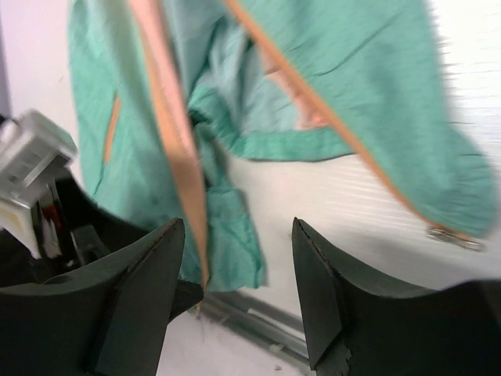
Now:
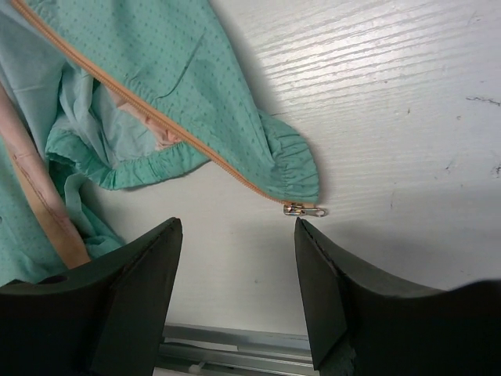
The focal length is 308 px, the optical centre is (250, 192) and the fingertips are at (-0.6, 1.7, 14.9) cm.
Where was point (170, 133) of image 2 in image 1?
[316, 115]
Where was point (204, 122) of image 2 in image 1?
[364, 113]
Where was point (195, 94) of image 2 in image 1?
[361, 79]
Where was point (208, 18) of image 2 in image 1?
out of view
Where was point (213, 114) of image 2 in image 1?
[379, 108]
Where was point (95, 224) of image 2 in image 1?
[219, 176]
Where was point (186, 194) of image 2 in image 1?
[315, 182]
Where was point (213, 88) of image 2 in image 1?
[391, 80]
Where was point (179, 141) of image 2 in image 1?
[324, 125]
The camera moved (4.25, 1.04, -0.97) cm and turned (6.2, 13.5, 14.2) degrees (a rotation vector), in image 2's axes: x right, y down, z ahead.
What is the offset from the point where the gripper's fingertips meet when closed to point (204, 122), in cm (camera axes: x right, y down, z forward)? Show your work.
Same point in image 1: (364, 113)
Lens distortion: small
With the camera's turn undone = (364, 113) rotated by (-6.2, -13.5, -14.2) degrees = (269, 135)
Shift in x = 269 − 204 = 65 px
Pixels from centre = 269 − 250 = 19 px
Depth = (focal length × move right − pixels from centre × move ahead) ÷ shift = (308 × 4.25 − 19 × (-0.97)) ÷ 65 = (1309 − (-18.43)) ÷ 65 = 1327.43 ÷ 65 = 20.4 cm
Right of the camera = (x − centre x) × depth ÷ focal length = (204 − 250) × 20.4 ÷ 308 = -3.0 cm
Down from the camera = (y − centre y) × depth ÷ focal length = (122 − 192) × 20.4 ÷ 308 = -4.6 cm
Offset = (right, down, depth) − fingertips = (-3.0, -4.6, 20.4) − (-0.6, 1.7, 14.9) = (-2.4, -6.3, 5.5) cm
Is that point where the fingertips would close? no
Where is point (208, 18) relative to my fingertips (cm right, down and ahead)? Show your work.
Same point in image 1: out of view, so can't triangulate
Depth ≈ 17.6 cm
Right of the camera ≈ -2.4 cm
Down from the camera ≈ -10.1 cm
Offset = (right, down, depth) − fingertips = (-2.4, -10.1, 17.6) − (-0.6, 1.7, 14.9) = (-1.8, -11.8, 2.7) cm
Is that point where the fingertips would close? no
